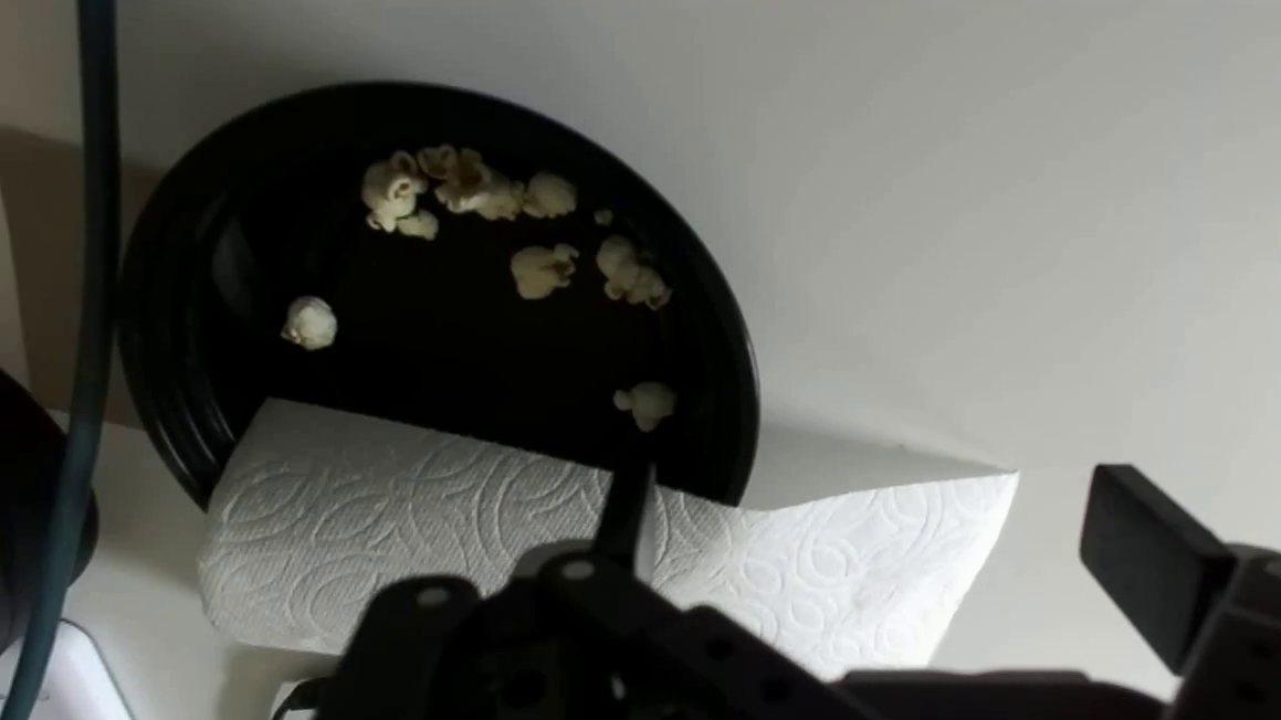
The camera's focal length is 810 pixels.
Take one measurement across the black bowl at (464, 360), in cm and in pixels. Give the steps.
Actual span ≈ 16.4 cm
Edge pixels: (121, 295), (730, 293)
Span in pixels = √((730 − 121)² + (295 − 293)²) = 609 px
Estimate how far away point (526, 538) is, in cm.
25.1
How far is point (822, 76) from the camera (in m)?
0.231
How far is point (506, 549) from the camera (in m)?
0.252
